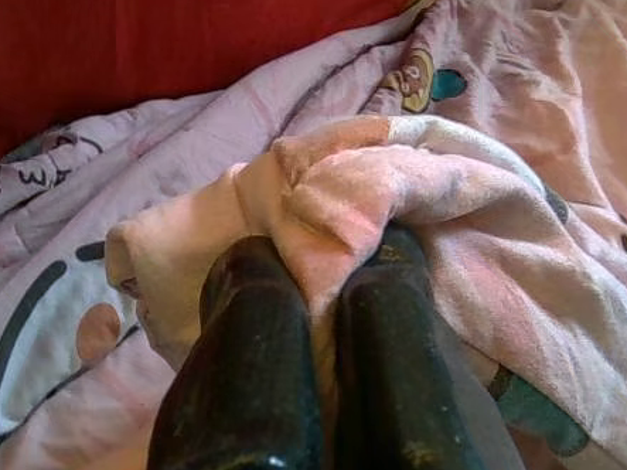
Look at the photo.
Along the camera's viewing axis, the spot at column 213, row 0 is 38.0 cm out.
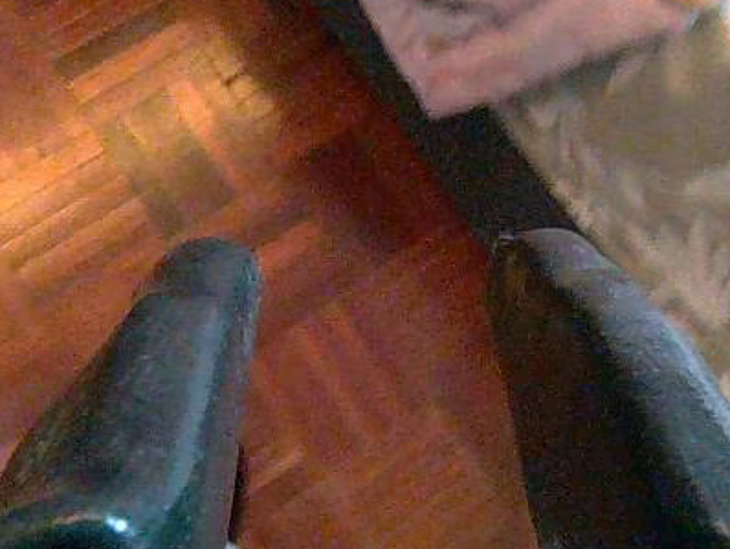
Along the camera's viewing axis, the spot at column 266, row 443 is 67.9 cm out.
